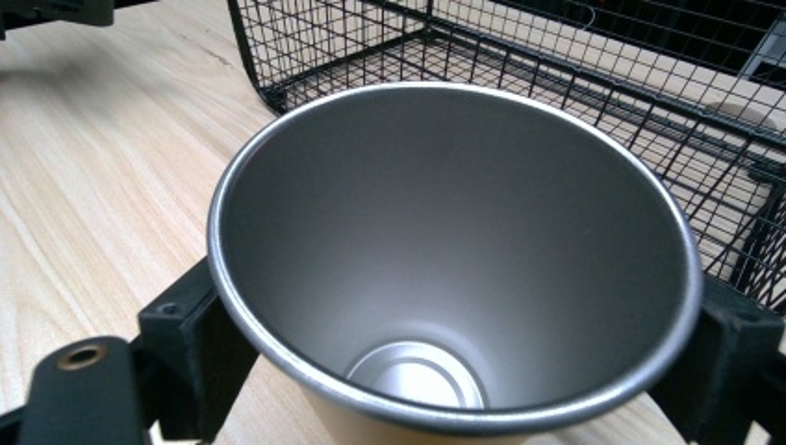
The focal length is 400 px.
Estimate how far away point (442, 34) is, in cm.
40.3
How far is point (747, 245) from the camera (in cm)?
21.4
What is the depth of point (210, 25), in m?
0.419
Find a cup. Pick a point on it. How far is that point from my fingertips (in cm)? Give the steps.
Where the fingertips would meet: pixel (424, 245), depth ≈ 11.2 cm
Cup: pixel (453, 251), depth ≈ 11.8 cm
Ahead = object depth − fingertip depth = 11.8 − 11.2 = 0.6 cm
Right of the fingertips ≈ 0.9 cm
Down from the fingertips ≈ 0.2 cm
Distance = √(ahead² + right² + down²) = √(0.6² + 0.9² + 0.2²) = 1.1 cm
